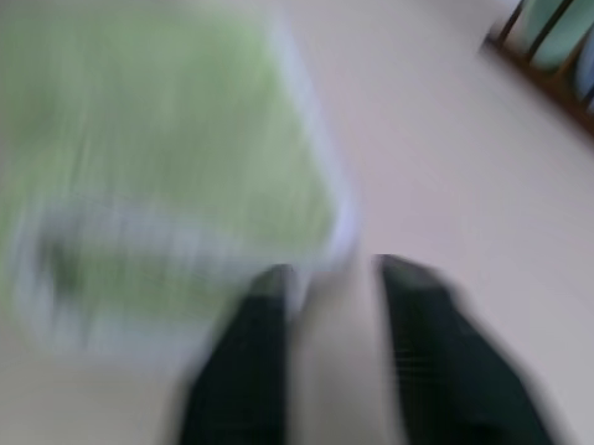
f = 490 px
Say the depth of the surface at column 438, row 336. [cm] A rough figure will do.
7 cm
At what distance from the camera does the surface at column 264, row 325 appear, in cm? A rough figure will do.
8 cm
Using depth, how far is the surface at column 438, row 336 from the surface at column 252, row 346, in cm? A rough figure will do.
3 cm
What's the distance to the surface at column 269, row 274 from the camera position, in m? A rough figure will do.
0.09 m
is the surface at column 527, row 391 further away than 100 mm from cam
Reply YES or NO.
NO
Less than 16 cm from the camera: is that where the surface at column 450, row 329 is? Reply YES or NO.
YES
